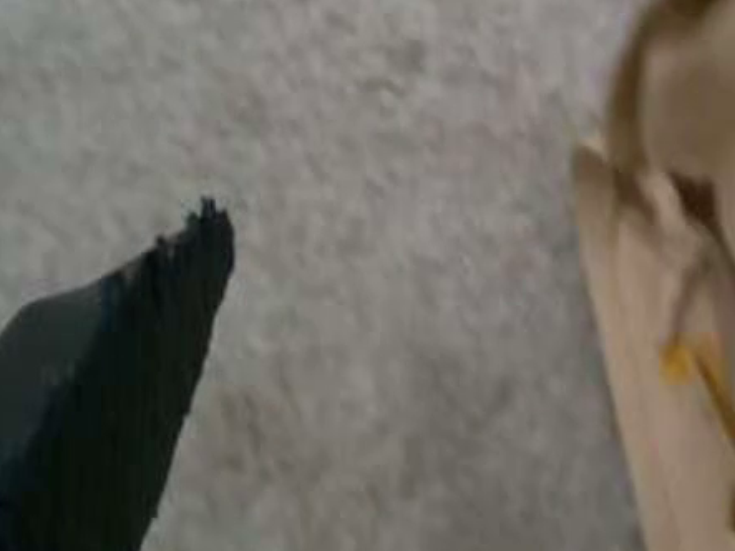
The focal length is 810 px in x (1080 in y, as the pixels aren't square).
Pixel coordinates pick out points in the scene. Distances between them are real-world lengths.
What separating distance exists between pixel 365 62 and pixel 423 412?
0.058 metres

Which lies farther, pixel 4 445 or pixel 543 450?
pixel 543 450

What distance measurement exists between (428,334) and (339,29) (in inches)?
2.12

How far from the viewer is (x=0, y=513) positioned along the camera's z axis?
0.251 ft

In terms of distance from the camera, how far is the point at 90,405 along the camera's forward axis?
0.092 metres

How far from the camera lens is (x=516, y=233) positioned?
0.170 meters

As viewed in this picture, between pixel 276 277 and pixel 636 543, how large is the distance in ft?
0.271

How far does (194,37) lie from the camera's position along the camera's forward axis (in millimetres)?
175

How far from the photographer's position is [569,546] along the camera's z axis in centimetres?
15.8

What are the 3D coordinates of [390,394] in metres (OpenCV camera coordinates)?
(0.005, 0.017, 0.163)

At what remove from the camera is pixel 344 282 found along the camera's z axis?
167 mm

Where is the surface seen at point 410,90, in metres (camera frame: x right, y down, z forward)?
(0.010, -0.031, 0.176)

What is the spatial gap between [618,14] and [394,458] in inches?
3.65

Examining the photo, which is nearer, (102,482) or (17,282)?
(102,482)

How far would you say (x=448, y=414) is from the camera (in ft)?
0.532

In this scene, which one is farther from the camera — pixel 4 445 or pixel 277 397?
pixel 277 397

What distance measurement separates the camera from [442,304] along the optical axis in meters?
0.167

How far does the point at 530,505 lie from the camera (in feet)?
0.522

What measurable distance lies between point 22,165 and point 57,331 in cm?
8.3

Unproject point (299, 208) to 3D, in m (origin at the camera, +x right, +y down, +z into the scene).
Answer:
(-0.013, -0.011, 0.169)
